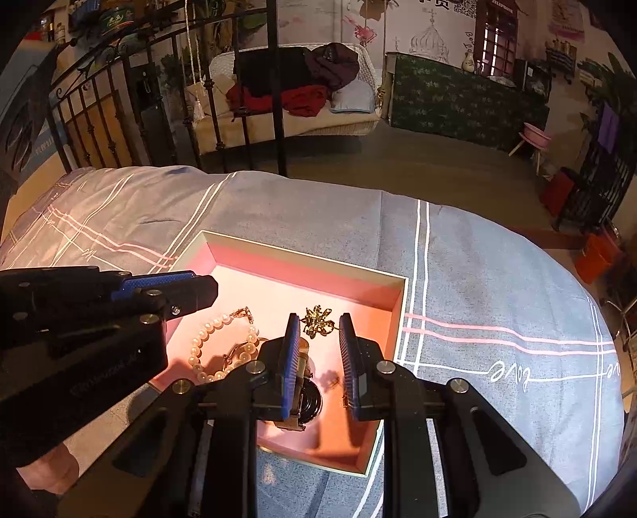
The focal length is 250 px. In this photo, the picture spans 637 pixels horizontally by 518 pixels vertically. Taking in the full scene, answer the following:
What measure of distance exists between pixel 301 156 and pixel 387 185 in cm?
61.3

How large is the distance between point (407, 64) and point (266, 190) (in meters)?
2.09

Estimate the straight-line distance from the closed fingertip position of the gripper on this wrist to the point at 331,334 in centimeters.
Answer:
8.3

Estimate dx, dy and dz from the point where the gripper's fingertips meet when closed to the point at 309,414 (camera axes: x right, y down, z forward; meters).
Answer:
(-0.007, 0.079, 0.024)

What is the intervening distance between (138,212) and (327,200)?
1.110 feet

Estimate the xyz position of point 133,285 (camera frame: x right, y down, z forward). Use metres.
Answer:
(-0.093, 0.014, 0.098)

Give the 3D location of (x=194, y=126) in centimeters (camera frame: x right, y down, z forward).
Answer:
(-72.9, -77.1, 116.5)

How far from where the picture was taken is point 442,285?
0.767 ft

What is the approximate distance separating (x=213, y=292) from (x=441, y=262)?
235 mm

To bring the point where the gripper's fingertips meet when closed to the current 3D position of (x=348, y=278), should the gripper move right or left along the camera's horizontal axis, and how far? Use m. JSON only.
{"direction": "right", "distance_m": 0.025}

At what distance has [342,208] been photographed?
0.32 meters

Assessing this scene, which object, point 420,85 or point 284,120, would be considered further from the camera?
point 420,85

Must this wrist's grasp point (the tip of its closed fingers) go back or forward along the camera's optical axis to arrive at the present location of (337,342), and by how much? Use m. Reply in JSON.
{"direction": "forward", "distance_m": 0.072}

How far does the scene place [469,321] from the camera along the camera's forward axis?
0.20 meters

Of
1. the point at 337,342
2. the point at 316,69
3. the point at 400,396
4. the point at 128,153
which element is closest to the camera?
the point at 400,396

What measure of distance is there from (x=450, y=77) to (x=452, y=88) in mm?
107

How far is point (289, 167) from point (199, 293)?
4.780ft

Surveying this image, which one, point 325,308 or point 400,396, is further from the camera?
point 325,308

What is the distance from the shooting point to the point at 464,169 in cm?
149.3

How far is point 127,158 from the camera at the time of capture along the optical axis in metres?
0.80

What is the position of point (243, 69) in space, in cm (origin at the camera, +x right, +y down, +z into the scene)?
(-45.4, -114.7, 112.8)

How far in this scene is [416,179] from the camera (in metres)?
1.36

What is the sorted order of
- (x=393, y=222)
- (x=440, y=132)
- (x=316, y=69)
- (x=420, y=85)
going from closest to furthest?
(x=393, y=222) → (x=316, y=69) → (x=420, y=85) → (x=440, y=132)

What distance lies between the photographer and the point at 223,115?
1224 millimetres

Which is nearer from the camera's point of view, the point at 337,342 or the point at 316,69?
the point at 337,342

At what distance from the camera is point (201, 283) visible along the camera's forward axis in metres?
0.12

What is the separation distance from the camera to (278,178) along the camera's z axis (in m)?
0.39
